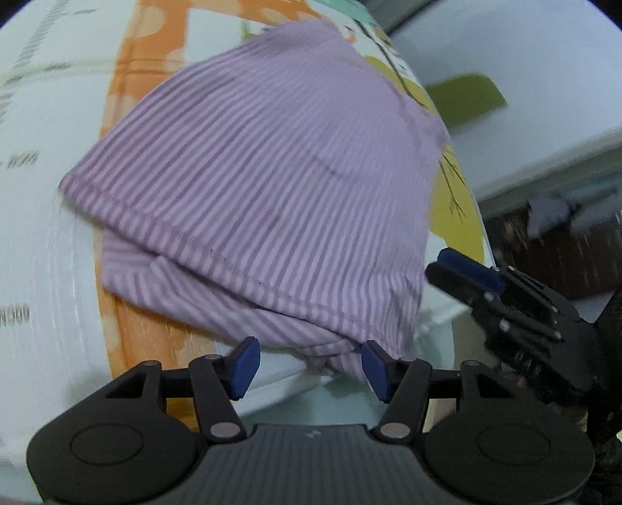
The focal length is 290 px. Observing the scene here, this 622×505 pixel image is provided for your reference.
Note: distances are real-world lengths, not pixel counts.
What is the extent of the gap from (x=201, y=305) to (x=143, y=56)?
0.750 feet

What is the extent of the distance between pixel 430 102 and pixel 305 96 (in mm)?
440

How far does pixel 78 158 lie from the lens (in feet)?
0.436

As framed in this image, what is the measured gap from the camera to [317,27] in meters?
0.300

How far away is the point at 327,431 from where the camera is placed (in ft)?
0.188

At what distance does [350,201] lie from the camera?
228mm

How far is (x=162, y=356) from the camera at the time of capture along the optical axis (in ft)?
0.472

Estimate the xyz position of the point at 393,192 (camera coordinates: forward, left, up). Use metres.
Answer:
(0.267, -0.079, 0.076)

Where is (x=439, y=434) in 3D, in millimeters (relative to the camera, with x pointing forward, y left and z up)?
(53, -29, -37)

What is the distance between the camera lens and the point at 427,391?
73mm

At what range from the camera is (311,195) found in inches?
8.17

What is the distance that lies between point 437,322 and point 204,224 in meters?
0.264

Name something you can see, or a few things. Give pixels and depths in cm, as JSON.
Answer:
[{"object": "green stool", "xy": [466, 96], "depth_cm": 102.5}, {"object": "lilac striped garment", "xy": [264, 186], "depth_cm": 18.8}, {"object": "printed play mat", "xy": [147, 77], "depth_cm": 17.1}]

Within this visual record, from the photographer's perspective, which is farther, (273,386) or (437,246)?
(437,246)

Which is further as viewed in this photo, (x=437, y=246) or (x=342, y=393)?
(x=437, y=246)

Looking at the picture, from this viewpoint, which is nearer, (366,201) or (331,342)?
(331,342)

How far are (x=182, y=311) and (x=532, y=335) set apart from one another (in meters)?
0.224

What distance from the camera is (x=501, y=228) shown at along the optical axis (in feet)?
6.947
